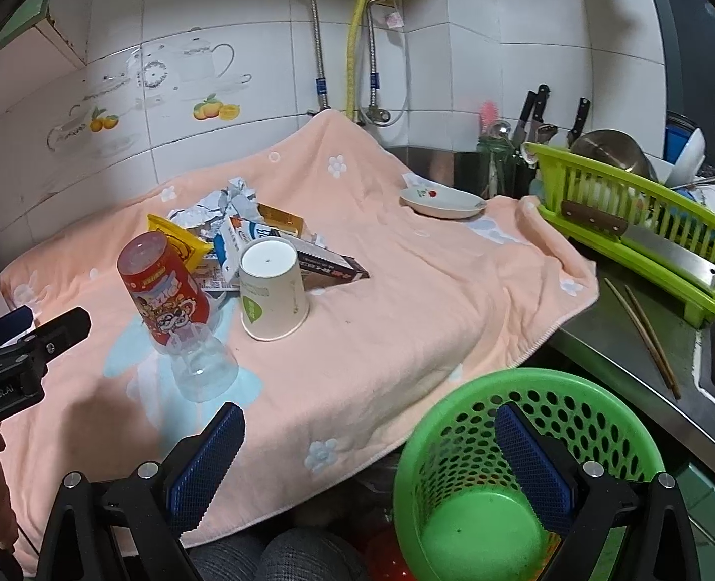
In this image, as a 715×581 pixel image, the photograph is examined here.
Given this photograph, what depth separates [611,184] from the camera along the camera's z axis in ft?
1.10

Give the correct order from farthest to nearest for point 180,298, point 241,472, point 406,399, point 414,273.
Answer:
1. point 414,273
2. point 406,399
3. point 180,298
4. point 241,472

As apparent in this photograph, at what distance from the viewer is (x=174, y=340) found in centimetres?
24.7

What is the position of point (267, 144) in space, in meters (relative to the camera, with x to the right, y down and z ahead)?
(-0.199, -0.326, 0.613)

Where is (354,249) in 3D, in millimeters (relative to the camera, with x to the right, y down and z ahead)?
(-5, -61, 462)

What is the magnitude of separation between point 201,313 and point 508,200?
59.7 centimetres

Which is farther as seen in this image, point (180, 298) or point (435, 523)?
point (435, 523)

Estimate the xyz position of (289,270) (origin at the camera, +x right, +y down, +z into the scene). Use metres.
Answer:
(-0.058, -0.018, 0.260)

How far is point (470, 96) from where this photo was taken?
0.64 m

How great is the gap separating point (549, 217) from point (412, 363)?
1.250ft

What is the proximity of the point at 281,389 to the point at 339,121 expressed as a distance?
22.22 inches

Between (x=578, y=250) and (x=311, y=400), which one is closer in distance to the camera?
(x=311, y=400)

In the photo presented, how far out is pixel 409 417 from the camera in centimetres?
30.5

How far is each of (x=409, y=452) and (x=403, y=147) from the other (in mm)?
786

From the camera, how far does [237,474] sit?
0.20 meters

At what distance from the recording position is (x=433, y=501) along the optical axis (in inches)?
12.90

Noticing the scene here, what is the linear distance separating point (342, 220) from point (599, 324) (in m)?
0.46

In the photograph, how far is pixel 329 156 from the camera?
60.5 cm

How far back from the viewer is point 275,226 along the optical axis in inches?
16.00

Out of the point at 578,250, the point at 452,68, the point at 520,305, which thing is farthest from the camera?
the point at 452,68

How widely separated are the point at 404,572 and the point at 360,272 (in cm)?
42.4

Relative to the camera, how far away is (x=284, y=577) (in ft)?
0.63

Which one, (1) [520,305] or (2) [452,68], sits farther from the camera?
(2) [452,68]
